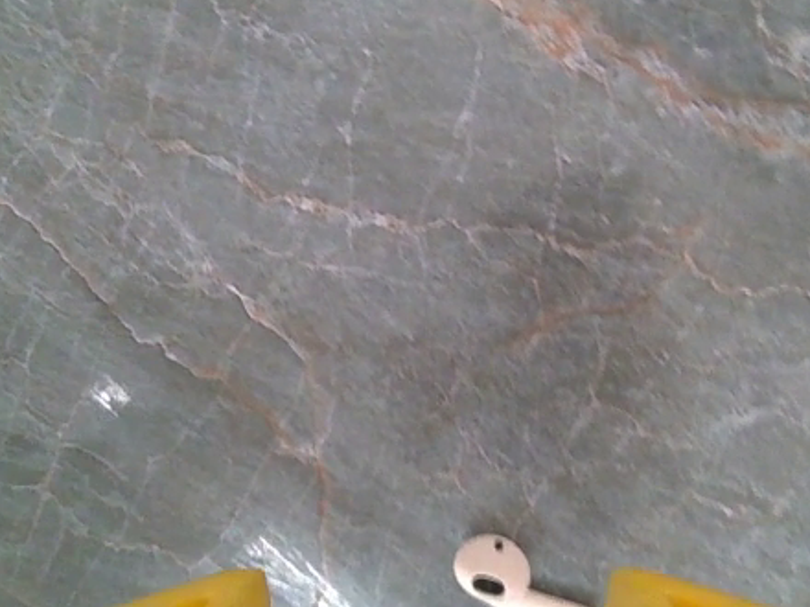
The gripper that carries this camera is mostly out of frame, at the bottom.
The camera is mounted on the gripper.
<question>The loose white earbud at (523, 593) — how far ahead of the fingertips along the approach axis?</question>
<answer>4.1 cm in the pointing direction.</answer>
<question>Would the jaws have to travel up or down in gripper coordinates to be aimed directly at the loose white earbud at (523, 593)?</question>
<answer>The gripper should go down.</answer>
